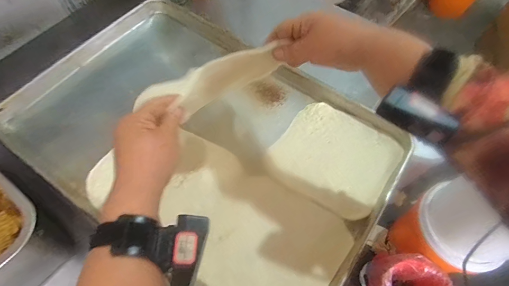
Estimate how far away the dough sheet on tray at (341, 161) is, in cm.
50.9
